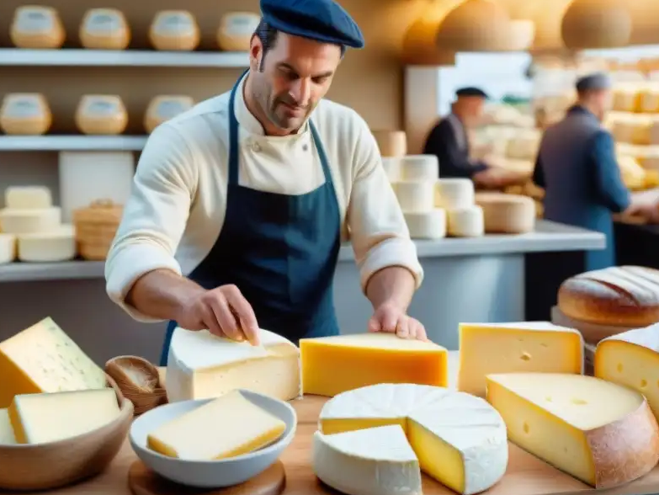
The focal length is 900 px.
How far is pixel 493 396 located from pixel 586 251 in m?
3.21

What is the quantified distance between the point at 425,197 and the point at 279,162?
6.07 ft

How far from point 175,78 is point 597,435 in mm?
4404

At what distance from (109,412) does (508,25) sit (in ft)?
10.5

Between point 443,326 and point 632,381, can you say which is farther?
point 443,326

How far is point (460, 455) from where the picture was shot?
1440 millimetres

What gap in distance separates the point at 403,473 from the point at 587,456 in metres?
0.33

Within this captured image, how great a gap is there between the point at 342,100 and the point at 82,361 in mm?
4261

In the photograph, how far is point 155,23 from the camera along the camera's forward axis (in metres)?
4.83

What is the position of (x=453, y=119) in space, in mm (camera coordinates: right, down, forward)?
(819, -844, 5964)

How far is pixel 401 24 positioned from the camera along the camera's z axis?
5891 mm

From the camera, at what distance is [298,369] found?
74.9 inches

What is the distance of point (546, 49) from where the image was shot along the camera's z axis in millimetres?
5135

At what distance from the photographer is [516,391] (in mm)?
1707

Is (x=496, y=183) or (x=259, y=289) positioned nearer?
(x=259, y=289)

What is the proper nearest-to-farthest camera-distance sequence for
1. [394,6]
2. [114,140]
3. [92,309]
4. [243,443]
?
[243,443]
[92,309]
[114,140]
[394,6]

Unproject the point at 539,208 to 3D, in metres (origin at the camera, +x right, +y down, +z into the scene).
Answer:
(1.50, -0.28, 6.47)

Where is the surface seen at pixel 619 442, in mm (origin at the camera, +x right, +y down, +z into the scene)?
(483, 325, 1505)

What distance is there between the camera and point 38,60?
468 centimetres

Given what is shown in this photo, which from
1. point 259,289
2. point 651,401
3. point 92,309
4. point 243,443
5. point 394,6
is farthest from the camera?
point 394,6

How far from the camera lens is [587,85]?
5.45 meters

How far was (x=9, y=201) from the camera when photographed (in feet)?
14.0
